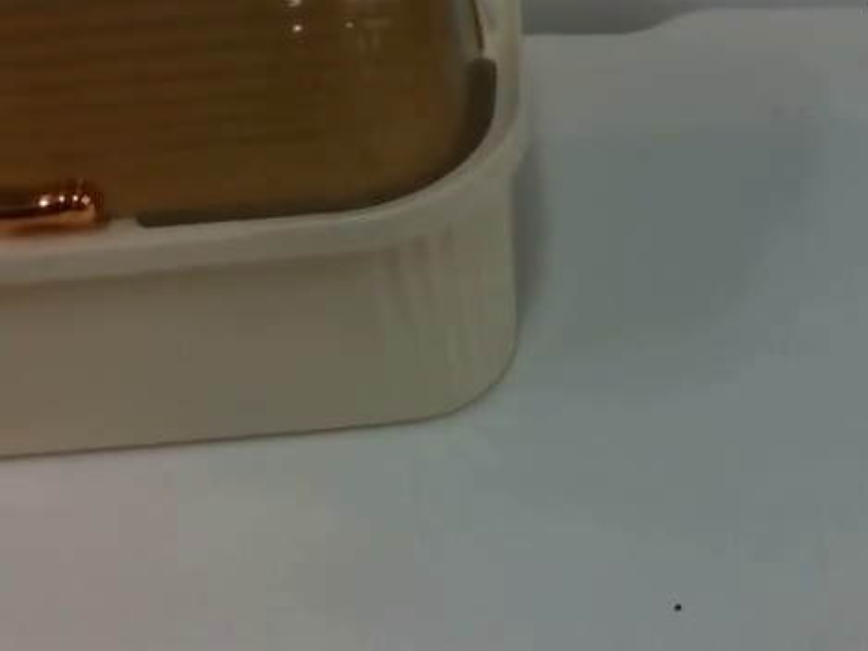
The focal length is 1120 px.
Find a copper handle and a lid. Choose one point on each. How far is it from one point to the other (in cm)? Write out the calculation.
Copper handle: at (67, 206), depth ≈ 40.3 cm
Lid: at (204, 95), depth ≈ 39.5 cm
Difference across the image ≈ 6.3 cm
Depth difference = 40.3 - 39.5 = 0.8 cm
Distance = √(difference across the image² + depth difference²) = √(6.3² + 0.8²) = 6.4 cm
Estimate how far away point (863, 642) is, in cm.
43.7
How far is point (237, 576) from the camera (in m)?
0.474
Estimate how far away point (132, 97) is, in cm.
39.5
